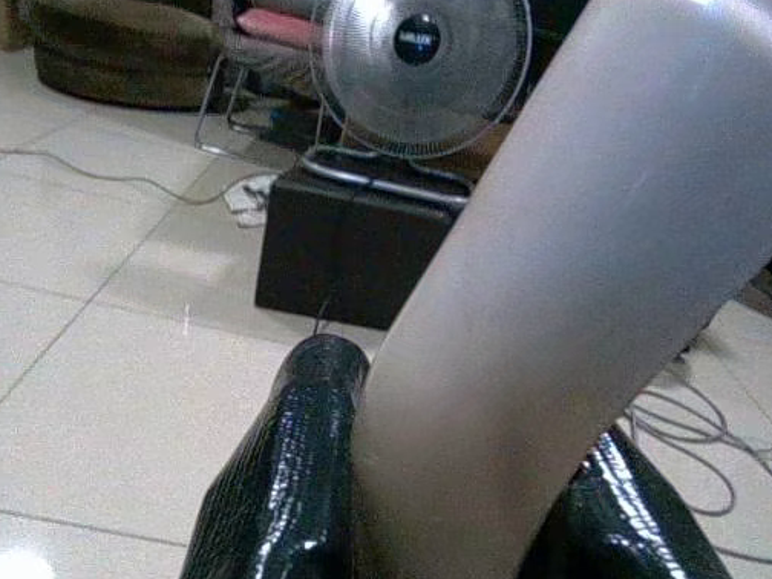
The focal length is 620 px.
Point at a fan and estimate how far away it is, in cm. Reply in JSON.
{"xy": [421, 26], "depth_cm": 114.3}
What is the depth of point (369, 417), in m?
0.06
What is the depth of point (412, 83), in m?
1.17
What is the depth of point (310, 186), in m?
1.18
